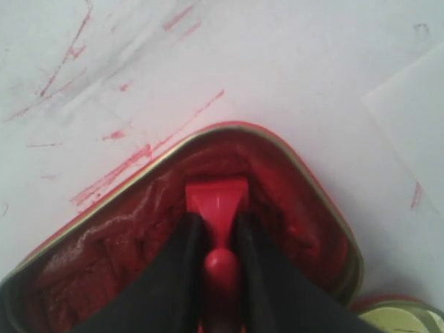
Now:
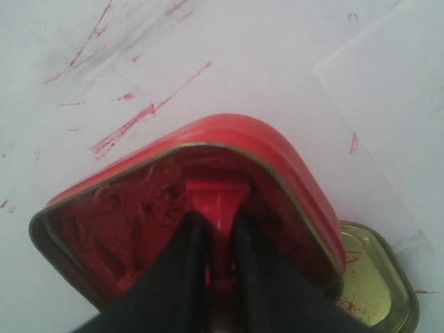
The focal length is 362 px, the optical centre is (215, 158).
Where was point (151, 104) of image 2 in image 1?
[147, 145]
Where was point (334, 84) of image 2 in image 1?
[391, 118]
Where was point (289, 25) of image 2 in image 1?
[331, 39]
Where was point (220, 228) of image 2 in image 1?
moved
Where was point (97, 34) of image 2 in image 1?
[74, 56]
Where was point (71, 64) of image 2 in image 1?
[42, 94]
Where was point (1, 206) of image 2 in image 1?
out of view
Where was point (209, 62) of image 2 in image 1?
[223, 90]
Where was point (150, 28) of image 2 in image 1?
[143, 46]
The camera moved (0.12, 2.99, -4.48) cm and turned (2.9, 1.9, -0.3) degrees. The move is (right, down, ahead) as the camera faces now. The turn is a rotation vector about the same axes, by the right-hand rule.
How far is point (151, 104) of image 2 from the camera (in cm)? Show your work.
Match in image 1: (147, 145)
Lens distortion: small
Corrected for the turn = (147, 145) rotated by (-2.9, -1.9, 0.3) degrees = (135, 163)
Parallax in y = 163 - 104 = 59 px
Pixels from centre = 163 - 158 = 5 px
Depth = (focal length * move down - pixels from centre * move ahead) / parallax = (362 * 2.99 - 5 * (-4.48)) / 59 = (1082.38 - (-22.4)) / 59 = 1104.78 / 59 = 18.7 cm
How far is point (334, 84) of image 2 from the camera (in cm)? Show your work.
Match in image 1: (391, 118)
Lens distortion: small
Corrected for the turn = (391, 118) rotated by (-2.9, -1.9, 0.3) degrees = (376, 138)
Parallax in y = 138 - 84 = 54 px
Pixels from centre = 138 - 158 = -20 px
Depth = (focal length * move down - pixels from centre * move ahead) / parallax = (362 * 2.99 - (-20) * (-4.48)) / 54 = (1082.38 - 89.6) / 54 = 992.78 / 54 = 18.4 cm
